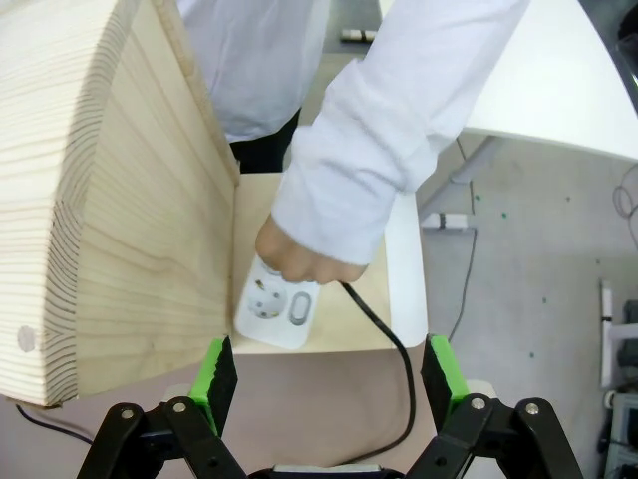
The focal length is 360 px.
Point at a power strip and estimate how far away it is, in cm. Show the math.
Position in the image: (277, 314)
Edge pixels: (242, 293), (314, 316)
Size in pixels = √((314 - 242)² + (316 - 293)²) = 76 px
Physical size ≈ 7.2 cm
Distance from the camera = focal length · physical size / size in pixels = 360 · 7.2 / 76 = 34.1 cm
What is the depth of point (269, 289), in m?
0.339
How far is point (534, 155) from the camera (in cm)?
149.7
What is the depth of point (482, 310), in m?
1.339
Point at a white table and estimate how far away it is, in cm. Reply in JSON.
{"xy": [558, 70], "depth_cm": 55.9}
